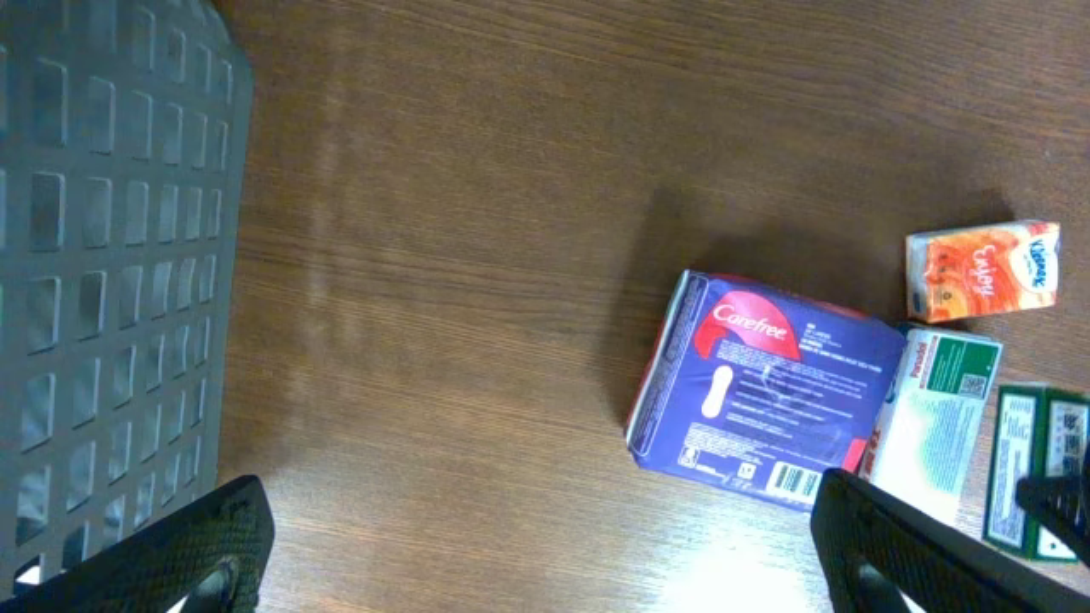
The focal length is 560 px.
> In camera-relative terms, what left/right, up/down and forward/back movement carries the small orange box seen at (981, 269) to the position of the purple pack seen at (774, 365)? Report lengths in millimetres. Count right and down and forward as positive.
-133, 54, -22
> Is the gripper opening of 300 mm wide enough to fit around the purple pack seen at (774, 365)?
yes
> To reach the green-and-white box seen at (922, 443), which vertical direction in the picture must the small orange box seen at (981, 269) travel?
down
